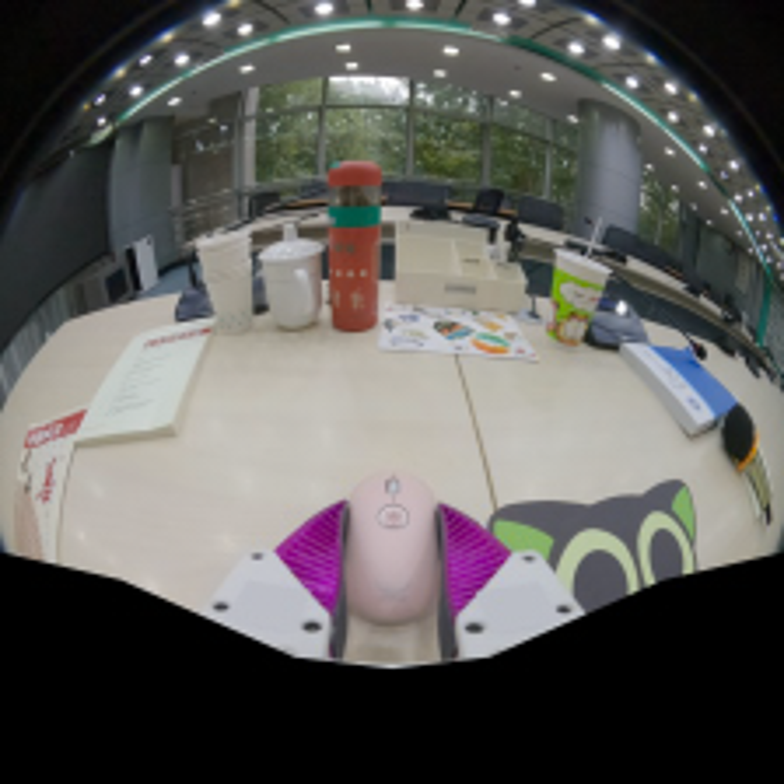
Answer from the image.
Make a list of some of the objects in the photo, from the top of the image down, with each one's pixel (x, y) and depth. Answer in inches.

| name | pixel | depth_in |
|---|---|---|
| red bottle | [355, 187] | 11.4 |
| white textured cup | [222, 257] | 12.5 |
| beige storage box | [439, 264] | 18.8 |
| white mug | [292, 271] | 13.3 |
| green paper cup | [579, 285] | 13.1 |
| sticker sheet | [404, 327] | 16.4 |
| white notebook | [145, 390] | 10.7 |

